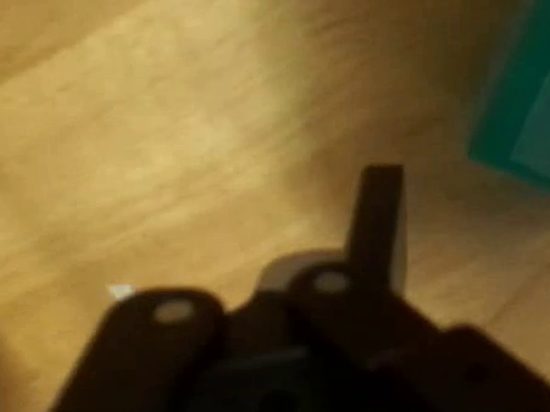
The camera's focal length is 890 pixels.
Checking: how far is the spot at pixel (x=151, y=249) from my camera right now?

Approximately 19.6cm

What distance separates the spot at pixel (x=85, y=229) from the camera?

Approximately 19.7cm

What depth does the camera see the spot at pixel (x=93, y=344) at?

Approximately 11.1cm

